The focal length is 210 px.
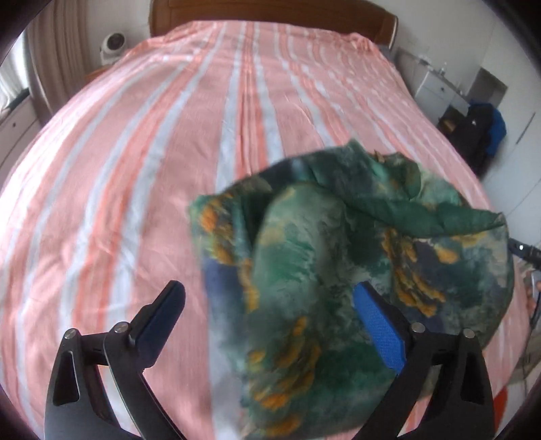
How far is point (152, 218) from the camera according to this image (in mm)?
193

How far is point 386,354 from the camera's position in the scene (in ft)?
0.213

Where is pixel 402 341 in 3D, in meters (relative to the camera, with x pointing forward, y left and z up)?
(0.058, -0.050, -0.043)

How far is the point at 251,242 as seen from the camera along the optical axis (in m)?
0.155

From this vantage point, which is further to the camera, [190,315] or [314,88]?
[314,88]

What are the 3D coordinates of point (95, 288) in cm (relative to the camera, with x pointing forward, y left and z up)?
(14.1, 16.3, -5.9)

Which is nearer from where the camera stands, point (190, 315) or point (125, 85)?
point (190, 315)

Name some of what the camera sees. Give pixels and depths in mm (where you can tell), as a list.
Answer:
- large green garment (338, 278): 162 mm
- wooden headboard (271, 14)

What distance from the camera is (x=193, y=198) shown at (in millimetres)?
216

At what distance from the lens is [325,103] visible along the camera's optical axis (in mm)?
444

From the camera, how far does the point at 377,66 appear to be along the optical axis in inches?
35.23

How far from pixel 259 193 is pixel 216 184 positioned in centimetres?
7.6

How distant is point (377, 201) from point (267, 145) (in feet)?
0.567

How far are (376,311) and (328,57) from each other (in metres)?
1.198

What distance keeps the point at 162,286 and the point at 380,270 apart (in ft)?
0.642

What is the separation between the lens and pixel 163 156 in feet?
0.799

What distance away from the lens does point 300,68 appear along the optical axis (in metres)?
0.601

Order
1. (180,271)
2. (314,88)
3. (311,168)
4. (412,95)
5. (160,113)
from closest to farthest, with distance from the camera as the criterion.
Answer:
(180,271)
(311,168)
(160,113)
(314,88)
(412,95)
